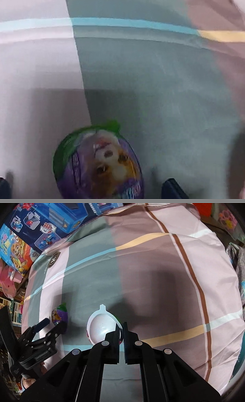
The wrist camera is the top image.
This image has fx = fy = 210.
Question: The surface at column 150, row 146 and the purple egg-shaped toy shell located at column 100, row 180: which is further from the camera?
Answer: I'd go with the surface at column 150, row 146.

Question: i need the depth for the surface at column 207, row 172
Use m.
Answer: The camera is 0.151 metres from the surface at column 207, row 172.

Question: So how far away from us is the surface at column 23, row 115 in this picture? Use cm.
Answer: About 12.8 centimetres from the camera.

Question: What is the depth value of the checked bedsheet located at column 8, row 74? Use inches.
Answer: Close to 5.5 inches.

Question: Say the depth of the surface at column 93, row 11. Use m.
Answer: I'd say 0.203 metres.

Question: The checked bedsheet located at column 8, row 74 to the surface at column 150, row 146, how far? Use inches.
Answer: My estimate is 4.6 inches.

